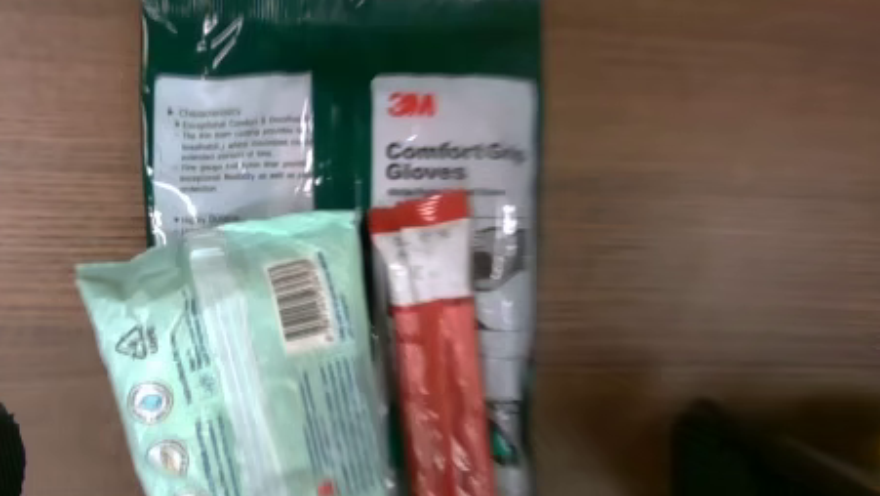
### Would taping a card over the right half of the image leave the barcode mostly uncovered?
Yes.

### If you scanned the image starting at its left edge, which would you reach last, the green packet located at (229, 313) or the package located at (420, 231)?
The package.

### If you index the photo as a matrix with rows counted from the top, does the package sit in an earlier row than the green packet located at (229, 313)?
Yes.

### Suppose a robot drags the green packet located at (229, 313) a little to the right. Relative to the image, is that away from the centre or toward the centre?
Toward the centre.

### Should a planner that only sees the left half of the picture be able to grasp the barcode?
Yes.

